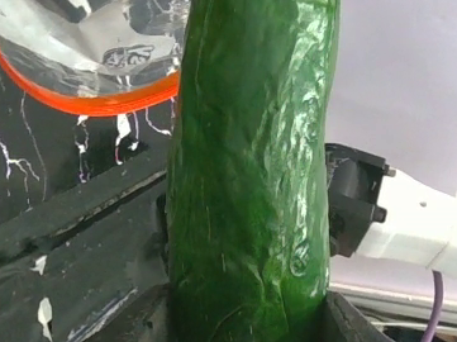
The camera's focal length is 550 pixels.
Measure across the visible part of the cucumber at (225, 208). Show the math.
Real size ≈ 3.7 cm
Endpoints: (167, 206), (326, 212)
Size in the image = √((326 - 167)² + (212 - 206)²) = 159 px
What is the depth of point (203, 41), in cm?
11.3
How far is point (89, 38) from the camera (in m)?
0.234
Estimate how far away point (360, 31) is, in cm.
67.8
